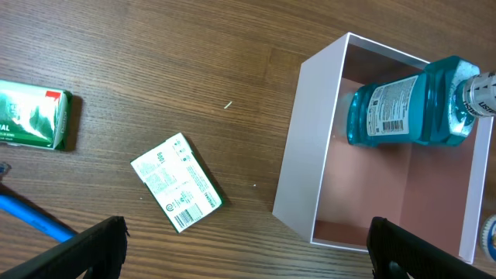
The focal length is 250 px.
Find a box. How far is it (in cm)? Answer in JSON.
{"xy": [412, 184], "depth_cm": 33.9}
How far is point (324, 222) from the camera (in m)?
0.313
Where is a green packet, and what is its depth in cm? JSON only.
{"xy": [35, 105], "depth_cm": 22.0}
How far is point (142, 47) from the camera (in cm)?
26.9
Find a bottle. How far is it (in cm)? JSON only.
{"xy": [421, 108], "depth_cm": 22.3}
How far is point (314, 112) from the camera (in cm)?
25.0
